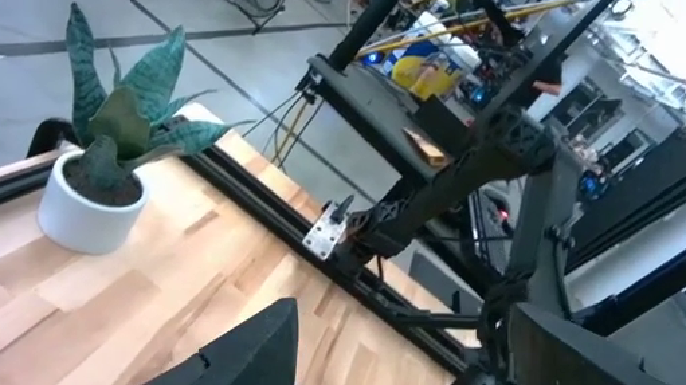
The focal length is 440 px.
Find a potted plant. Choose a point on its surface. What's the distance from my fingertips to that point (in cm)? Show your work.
Where the fingertips would meet: pixel (410, 320), depth ≈ 11.0 cm
Potted plant: pixel (129, 133), depth ≈ 41.5 cm
Forward = object depth - fingertip depth = 41.5 - 11.0 = 30.5 cm
Right of the fingertips ≈ -24.1 cm
Down from the fingertips ≈ -12.6 cm
Distance = √(forward² + right² + down²) = √(30.5² + (-24.1)² + (-12.6)²) = 40.9 cm
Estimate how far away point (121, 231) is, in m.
0.492
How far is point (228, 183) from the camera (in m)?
0.713
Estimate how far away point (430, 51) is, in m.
1.237
